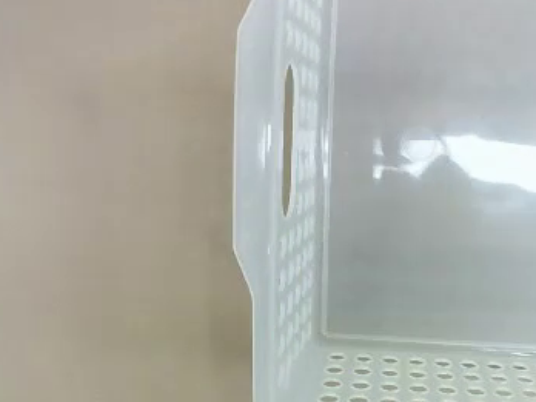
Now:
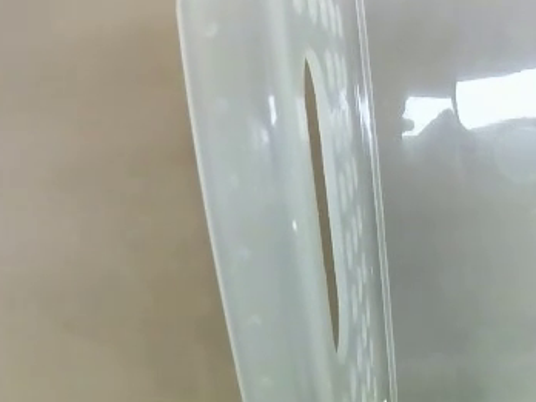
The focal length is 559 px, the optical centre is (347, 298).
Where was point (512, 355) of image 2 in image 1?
[405, 274]
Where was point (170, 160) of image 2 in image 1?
[207, 121]
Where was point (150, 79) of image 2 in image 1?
[204, 70]
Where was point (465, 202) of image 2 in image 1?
[382, 168]
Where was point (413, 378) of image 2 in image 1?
[339, 282]
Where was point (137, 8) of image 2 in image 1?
[203, 26]
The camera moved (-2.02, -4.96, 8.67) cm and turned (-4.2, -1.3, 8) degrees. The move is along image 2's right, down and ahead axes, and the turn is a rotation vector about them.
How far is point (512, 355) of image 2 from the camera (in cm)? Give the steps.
In image 1: (405, 274)
Lens distortion: small
With the camera's turn undone = (405, 274) rotated by (4.2, 1.3, -8) degrees = (411, 224)
Disparity in y = 224 - 355 = -131 px
Pixels from centre = 224 - 298 = -74 px
Depth = (focal length * move down - pixels from centre * move ahead) / disparity = (559 * (-4.96) - (-74) * 8.67) / (-131) = (-2772.64 - (-641.58)) / (-131) = -2131.06 / (-131) = 16.3 cm
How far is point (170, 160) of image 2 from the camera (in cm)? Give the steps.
In image 1: (207, 121)
Lens distortion: too large to triangulate
Depth: about 14.4 cm
